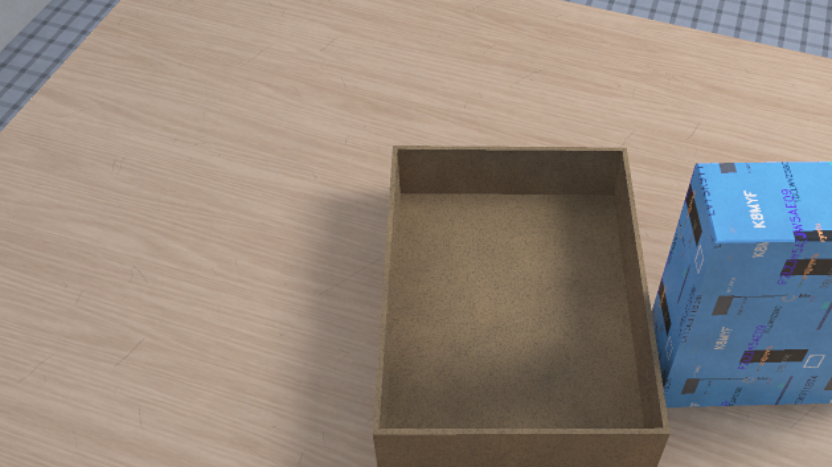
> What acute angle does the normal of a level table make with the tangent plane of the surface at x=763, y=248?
Approximately 2°
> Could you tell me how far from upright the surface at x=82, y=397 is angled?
Approximately 90°
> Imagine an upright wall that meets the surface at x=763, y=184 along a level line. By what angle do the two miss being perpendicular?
Approximately 0°
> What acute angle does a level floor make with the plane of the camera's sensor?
Approximately 37°
